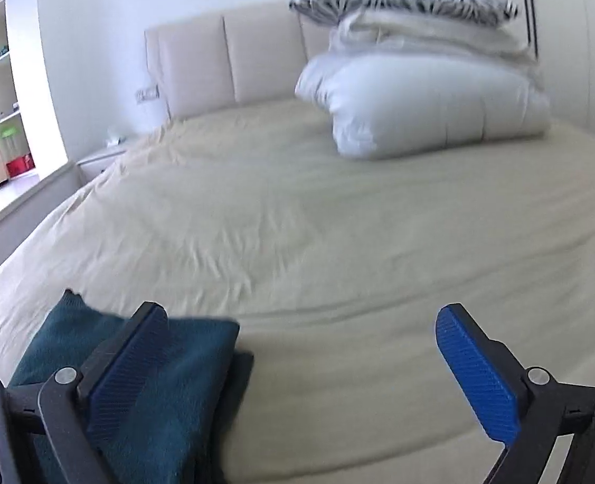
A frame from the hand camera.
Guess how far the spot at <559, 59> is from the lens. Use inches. roughly 49.1 in
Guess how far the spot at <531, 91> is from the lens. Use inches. roughly 23.6 in
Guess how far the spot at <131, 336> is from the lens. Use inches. roughly 3.4 in
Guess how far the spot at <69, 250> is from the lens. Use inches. roughly 20.2 in
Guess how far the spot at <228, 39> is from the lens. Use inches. roughly 62.0 in
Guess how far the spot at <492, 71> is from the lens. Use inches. roughly 23.2 in
